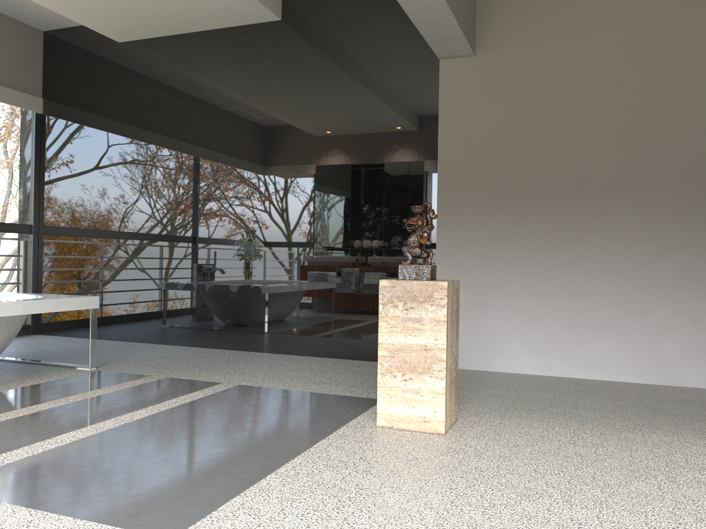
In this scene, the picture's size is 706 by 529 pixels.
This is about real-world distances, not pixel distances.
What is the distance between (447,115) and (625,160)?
4.22 feet

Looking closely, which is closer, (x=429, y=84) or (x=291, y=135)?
(x=429, y=84)

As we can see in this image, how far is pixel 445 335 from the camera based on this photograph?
2769 millimetres

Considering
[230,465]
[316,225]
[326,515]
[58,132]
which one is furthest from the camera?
[58,132]

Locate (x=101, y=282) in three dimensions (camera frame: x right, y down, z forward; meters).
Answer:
(-2.37, 0.23, 5.75)

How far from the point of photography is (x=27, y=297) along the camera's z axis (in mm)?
4280

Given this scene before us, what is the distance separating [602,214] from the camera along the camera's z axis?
4.19m

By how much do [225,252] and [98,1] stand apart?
2.21 m

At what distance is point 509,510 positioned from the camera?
1940 mm

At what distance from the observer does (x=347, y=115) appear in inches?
192

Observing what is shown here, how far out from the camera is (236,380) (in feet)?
12.9

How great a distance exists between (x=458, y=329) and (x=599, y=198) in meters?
1.83

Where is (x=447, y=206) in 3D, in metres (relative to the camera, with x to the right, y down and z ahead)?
(0.70, -0.39, 4.57)

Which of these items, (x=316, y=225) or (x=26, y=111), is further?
(x=26, y=111)

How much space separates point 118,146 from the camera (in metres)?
5.69

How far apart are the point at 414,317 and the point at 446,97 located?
2337 mm

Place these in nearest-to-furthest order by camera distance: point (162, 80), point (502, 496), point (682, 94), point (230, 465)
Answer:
point (502, 496), point (230, 465), point (682, 94), point (162, 80)

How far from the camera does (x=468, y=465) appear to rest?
2.36m

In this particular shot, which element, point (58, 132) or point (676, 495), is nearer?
point (676, 495)

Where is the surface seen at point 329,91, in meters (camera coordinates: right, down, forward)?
(-0.19, -1.34, 4.93)

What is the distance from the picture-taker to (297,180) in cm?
503

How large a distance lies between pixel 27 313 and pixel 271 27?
2976 mm

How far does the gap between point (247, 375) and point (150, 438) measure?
4.90 feet
